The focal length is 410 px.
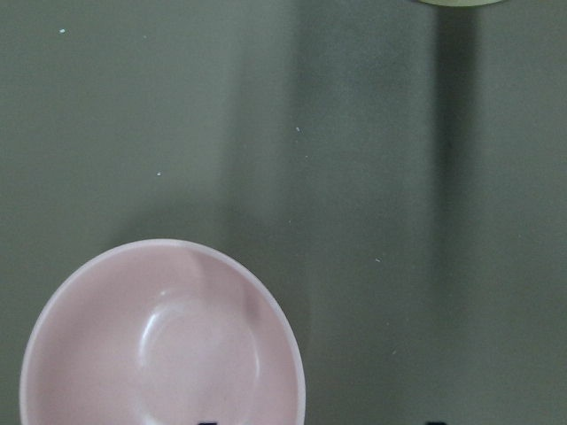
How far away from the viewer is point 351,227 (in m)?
0.24

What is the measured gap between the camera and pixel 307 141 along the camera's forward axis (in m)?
0.25

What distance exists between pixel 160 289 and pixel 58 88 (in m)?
0.16

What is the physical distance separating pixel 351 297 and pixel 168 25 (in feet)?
0.69

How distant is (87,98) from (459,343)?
27.4cm

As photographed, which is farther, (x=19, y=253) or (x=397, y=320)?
(x=19, y=253)

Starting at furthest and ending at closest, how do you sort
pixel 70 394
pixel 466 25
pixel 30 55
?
pixel 30 55 > pixel 466 25 > pixel 70 394

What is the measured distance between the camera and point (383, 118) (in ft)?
0.80

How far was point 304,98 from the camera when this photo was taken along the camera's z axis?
0.829 feet

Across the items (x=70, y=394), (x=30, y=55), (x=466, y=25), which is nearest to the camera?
(x=70, y=394)

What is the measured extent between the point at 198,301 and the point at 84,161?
0.393 ft

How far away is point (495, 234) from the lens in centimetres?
22.7

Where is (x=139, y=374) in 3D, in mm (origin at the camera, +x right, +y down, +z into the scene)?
(-83, 93, 234)

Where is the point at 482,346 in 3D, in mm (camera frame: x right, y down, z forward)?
(106, 73, 219)

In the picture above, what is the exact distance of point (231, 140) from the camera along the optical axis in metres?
0.26

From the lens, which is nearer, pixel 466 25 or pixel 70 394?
pixel 70 394

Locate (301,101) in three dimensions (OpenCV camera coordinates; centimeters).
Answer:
(1.1, -6.8, 25.3)

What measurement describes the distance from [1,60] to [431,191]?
0.30m

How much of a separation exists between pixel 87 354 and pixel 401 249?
0.592 feet

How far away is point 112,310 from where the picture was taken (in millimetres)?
223

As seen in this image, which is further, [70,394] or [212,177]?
[212,177]

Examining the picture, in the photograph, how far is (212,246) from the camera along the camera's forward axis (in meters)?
0.25

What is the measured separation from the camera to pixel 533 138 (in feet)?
0.76
